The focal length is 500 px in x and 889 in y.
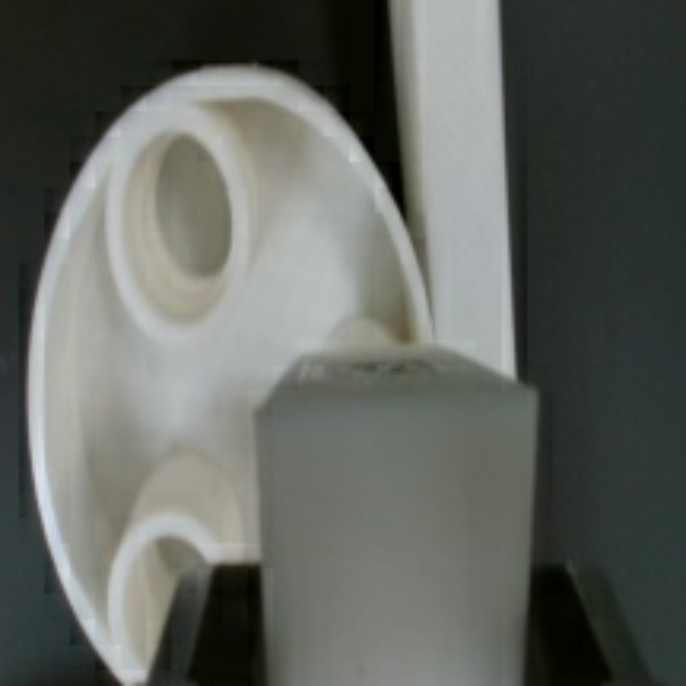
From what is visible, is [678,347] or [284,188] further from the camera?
[678,347]

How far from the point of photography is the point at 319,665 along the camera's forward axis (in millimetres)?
74

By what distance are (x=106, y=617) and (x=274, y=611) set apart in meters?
0.09

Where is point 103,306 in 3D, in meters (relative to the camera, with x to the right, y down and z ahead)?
(-0.068, -0.006, 0.144)

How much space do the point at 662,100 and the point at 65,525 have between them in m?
0.19

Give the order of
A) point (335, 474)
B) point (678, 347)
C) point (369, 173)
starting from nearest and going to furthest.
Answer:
1. point (335, 474)
2. point (369, 173)
3. point (678, 347)

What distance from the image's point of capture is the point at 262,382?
6.02 inches

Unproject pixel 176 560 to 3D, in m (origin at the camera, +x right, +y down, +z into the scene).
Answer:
(-0.053, 0.039, 0.162)

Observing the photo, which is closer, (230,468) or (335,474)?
(335,474)

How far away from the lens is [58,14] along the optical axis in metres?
0.14

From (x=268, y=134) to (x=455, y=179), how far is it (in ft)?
0.17

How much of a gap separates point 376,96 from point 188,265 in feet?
0.20

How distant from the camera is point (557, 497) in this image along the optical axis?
0.17 metres

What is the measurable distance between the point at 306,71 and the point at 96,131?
6.0 centimetres

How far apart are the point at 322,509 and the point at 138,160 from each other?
0.282ft

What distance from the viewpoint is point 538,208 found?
158 mm

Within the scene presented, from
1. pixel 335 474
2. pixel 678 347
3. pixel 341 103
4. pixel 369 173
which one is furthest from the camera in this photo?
pixel 678 347

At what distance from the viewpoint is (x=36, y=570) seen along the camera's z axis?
0.16 m

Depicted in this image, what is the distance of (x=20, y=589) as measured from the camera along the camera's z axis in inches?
6.35

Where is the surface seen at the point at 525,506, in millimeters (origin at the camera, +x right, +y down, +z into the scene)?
(26, 13, 72)

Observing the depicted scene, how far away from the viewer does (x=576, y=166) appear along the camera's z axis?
6.18 inches

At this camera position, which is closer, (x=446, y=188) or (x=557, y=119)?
(x=446, y=188)

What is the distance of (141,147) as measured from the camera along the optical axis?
0.12 m
